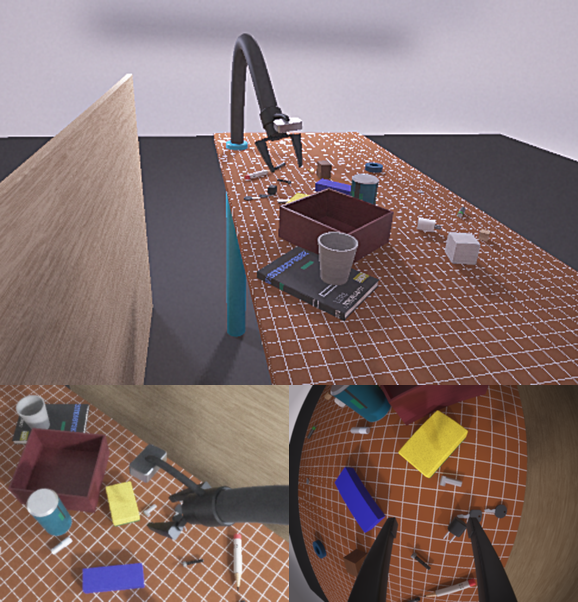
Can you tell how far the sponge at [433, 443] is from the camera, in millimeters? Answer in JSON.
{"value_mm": 172}
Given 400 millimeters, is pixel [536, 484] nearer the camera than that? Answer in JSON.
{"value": false}
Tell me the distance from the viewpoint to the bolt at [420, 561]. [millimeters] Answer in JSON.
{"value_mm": 210}
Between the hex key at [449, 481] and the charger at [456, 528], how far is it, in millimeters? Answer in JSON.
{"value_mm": 74}
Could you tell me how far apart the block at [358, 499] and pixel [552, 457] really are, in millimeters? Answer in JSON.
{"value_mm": 726}
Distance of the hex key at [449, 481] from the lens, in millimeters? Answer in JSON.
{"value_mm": 195}
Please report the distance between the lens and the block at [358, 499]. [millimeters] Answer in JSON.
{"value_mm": 197}
